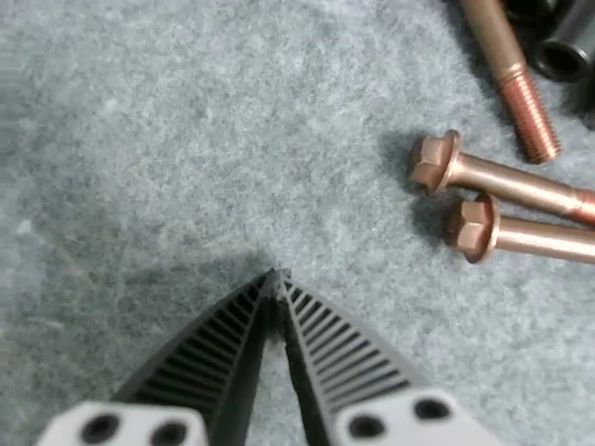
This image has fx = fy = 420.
Work out how far the spot at (271, 75) is from the camera's viewpoint. Tell me briefly. -> Looks like 0.140 metres.
In this picture, how far from the camera is the spot at (92, 429)? Tell me briefly. -> 0.071 metres.
Estimate the camera's range to the spot at (589, 412). Tell me briefly. -> About 0.124 metres from the camera.
At what distance from the camera does the spot at (492, 199) appear? Tell me briefly. -> 0.119 metres.
Checking: how far is the spot at (477, 209) from my camera right now? Answer in a sentence. -> That's 0.119 metres.
